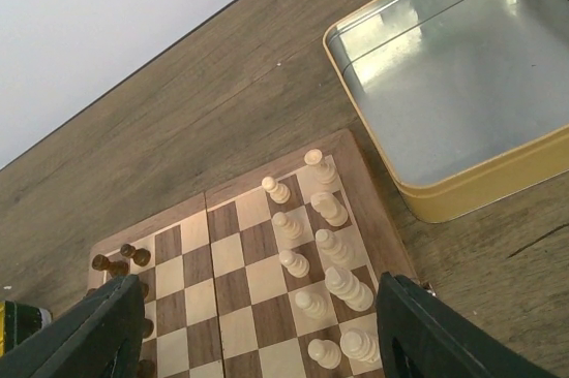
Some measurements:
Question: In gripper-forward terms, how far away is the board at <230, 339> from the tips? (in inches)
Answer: Roughly 5.3 inches.

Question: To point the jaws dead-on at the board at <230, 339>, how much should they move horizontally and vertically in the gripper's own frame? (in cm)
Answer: You'd move 2.0 centimetres to the left and 17.2 centimetres down.

